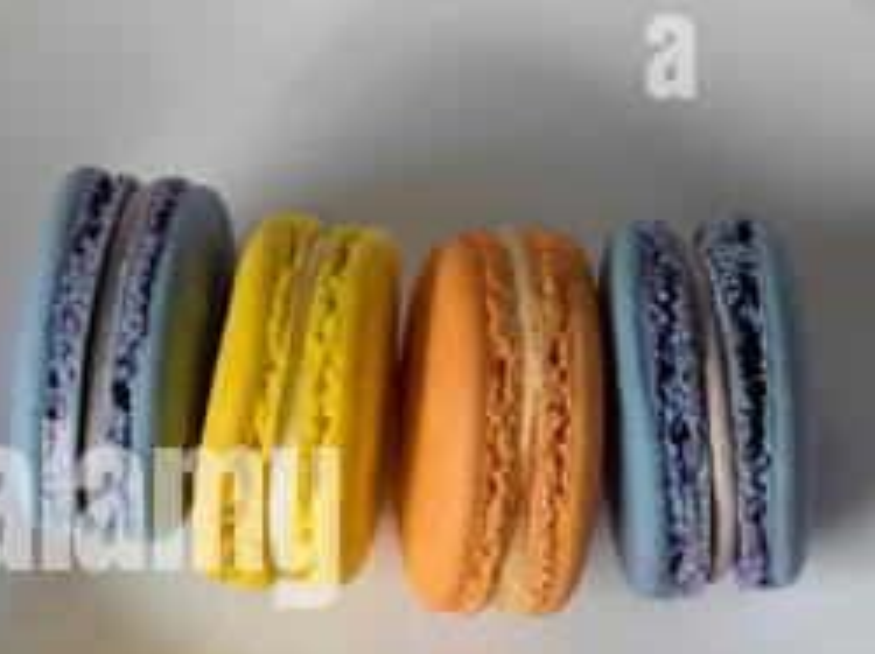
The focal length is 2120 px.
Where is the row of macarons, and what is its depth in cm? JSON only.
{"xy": [418, 407], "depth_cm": 25.6}
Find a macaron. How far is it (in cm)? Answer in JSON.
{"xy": [502, 424], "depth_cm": 24.5}
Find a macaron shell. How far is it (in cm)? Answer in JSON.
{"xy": [561, 424], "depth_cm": 24.4}
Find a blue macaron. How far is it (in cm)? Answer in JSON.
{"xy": [705, 407], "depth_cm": 24.6}
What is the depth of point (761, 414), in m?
0.24
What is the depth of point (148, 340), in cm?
25.2
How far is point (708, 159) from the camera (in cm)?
28.1
